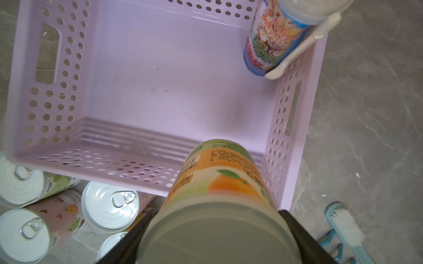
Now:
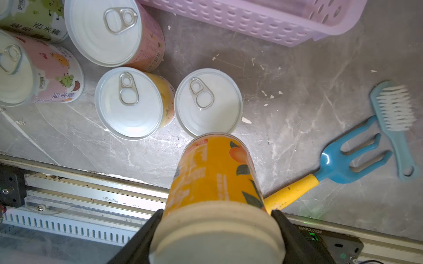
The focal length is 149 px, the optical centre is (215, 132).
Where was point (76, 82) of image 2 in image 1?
[81, 220]
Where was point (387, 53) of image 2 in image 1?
[331, 182]
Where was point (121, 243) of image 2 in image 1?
moved
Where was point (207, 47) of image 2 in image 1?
hidden
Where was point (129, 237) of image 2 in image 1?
moved
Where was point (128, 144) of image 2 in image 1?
out of view
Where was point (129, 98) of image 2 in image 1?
hidden
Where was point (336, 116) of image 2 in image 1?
hidden
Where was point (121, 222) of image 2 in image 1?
out of view
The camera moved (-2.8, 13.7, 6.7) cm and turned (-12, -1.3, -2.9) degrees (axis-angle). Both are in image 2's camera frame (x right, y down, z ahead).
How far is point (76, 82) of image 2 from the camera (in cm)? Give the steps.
Same point in image 1: (81, 220)
Lens distortion: small, but non-square pixels can throw off triangulation
Depth by eye ≈ 20.8 cm
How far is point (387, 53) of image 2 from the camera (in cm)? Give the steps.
Same point in image 1: (331, 182)
Lens distortion: small, but non-square pixels can throw off triangulation
Depth by eye ≈ 20.2 cm
